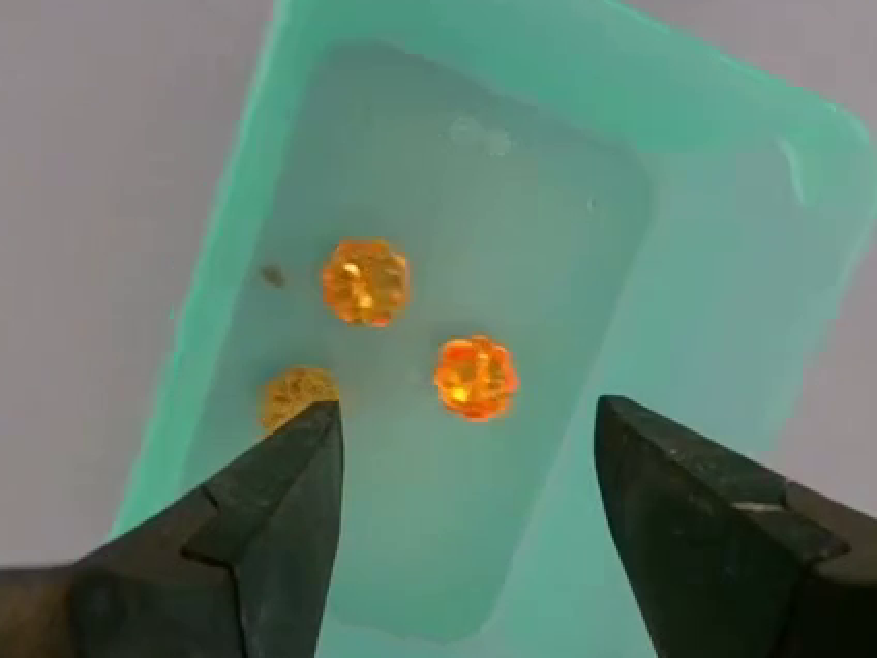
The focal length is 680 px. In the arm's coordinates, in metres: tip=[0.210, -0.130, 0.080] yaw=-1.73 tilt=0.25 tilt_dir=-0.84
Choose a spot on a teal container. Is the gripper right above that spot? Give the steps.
Teal container: pixel (619, 191)
Spot straight below the gripper: (392, 346)
Error right in the image ~ 0.066 m
Error up in the image ~ 0.044 m
Image right, in the arm's axes = (cos(yaw), sin(yaw)) = (cos(-1.73), sin(-1.73)) = (-0.159, -0.987)
Image up, in the arm's axes = (-sin(yaw), cos(yaw)) = (0.987, -0.159)
Move = error right * image right + error up * image up = 0.066 * (-0.159, -0.987) + 0.044 * (0.987, -0.159) = (0.033, -0.072) m
New position = tip + move = (0.210, -0.130) + (0.033, -0.072) = (0.243, -0.202) m
Length of the move = sqrt(0.033**2 + (-0.072)**2) = 0.079 m
Lined up (within 0.02 m)? 0.079 >= 0.02, so no
